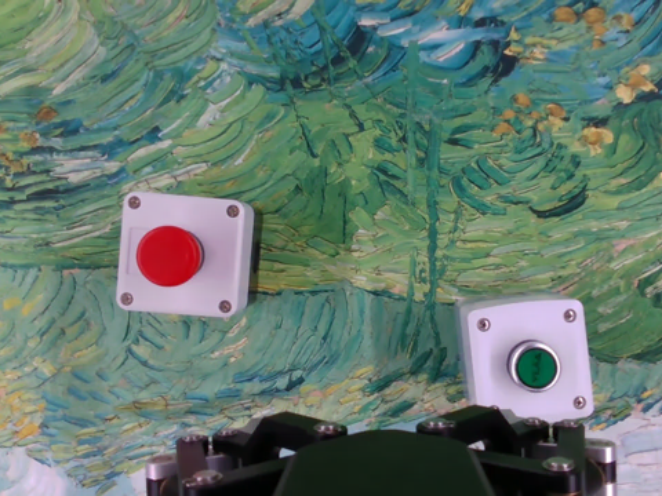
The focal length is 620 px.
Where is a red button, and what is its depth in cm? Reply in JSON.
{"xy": [170, 250], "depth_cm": 35.6}
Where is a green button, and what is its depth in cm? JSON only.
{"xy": [535, 364], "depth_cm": 36.6}
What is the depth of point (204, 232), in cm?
37.9
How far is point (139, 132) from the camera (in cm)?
44.3
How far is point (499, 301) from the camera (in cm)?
39.5
